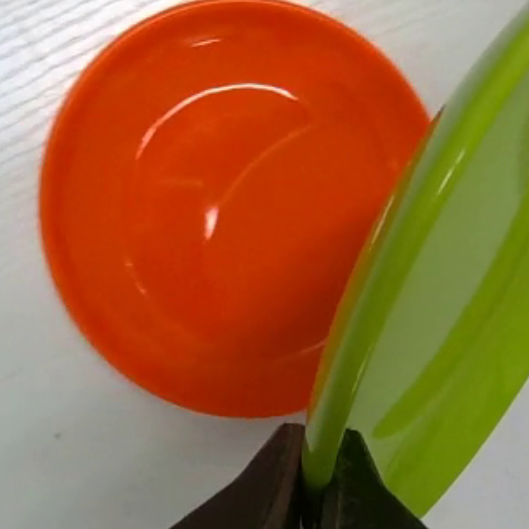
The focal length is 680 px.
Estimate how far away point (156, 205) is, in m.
0.252
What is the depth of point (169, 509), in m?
0.283
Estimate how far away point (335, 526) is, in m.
0.090
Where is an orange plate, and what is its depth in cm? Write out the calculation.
Location: (228, 151)
Endpoints: (130, 379), (292, 5)
Span in the image = √((292 − 130)² + (379 − 5)²) = 408 px
Actual span ≈ 14.7 cm
Distance = focal length × actual span / span in the image = 680 × 14.7 / 408 = 24.5 cm
